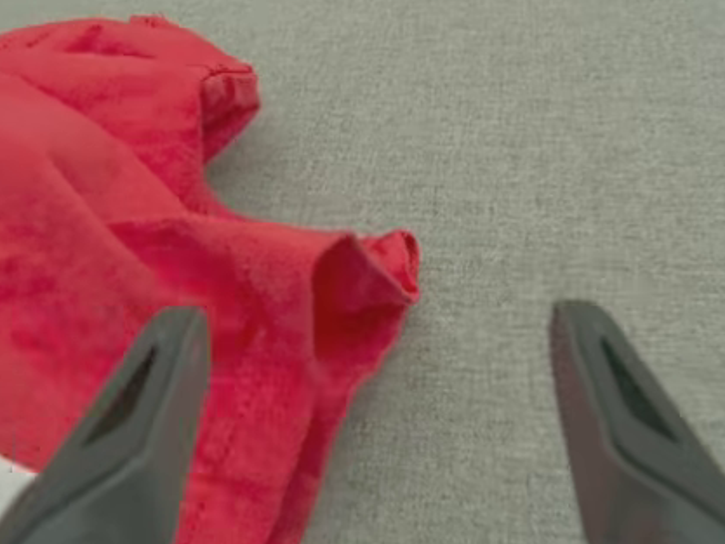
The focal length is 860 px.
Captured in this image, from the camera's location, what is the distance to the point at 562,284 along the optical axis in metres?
0.208

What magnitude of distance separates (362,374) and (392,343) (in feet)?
0.041

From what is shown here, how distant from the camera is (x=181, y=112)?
20.7 centimetres

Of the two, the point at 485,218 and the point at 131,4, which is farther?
the point at 131,4

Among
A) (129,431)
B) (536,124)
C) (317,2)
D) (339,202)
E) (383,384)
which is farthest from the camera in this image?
(317,2)

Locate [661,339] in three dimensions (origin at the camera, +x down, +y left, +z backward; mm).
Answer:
(15, -67, -194)

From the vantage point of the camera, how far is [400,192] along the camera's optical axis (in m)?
0.238

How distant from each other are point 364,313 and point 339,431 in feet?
0.084

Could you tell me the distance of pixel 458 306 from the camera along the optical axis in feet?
0.674

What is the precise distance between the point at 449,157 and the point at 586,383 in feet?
0.522

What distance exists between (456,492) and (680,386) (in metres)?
0.054

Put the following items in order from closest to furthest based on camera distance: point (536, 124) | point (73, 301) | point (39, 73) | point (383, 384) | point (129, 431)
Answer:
point (129, 431) → point (73, 301) → point (383, 384) → point (39, 73) → point (536, 124)

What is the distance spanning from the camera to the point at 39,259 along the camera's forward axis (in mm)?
163

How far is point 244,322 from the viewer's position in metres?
0.163

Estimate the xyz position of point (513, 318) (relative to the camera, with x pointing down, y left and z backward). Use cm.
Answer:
(1.1, -3.5, -20.1)

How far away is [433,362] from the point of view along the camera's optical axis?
19.4 centimetres

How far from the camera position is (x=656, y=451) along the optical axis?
0.277ft

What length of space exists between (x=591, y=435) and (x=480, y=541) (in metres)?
0.081

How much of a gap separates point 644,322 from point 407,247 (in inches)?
2.25

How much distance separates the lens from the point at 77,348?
16.1cm

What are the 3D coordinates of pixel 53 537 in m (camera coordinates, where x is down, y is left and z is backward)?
(0.023, 0.027, -0.074)

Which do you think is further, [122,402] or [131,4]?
[131,4]
